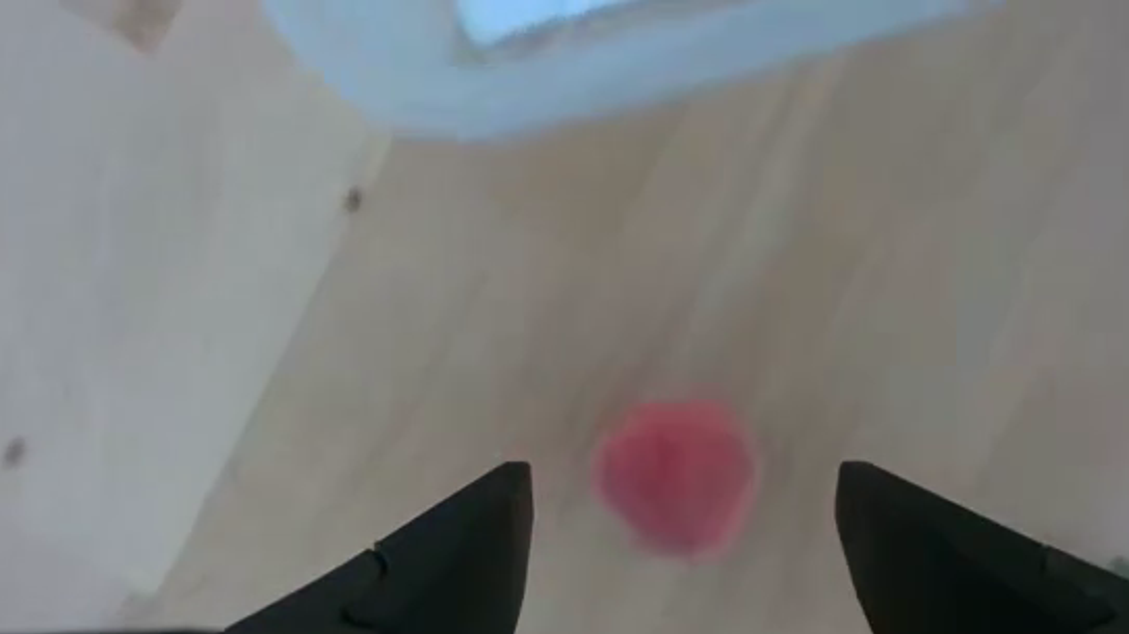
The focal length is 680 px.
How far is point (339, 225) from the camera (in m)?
0.131
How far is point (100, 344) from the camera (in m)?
0.131
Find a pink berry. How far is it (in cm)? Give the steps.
Location: (672, 462)
Edges: (593, 479), (753, 479)
Size in pixels = 753 - 593 = 160 px
True size ~ 3.4 cm
Depth = focal length * true size / size in pixels = 680 * 3.4 / 160 = 14.4 cm
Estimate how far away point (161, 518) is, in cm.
13.5
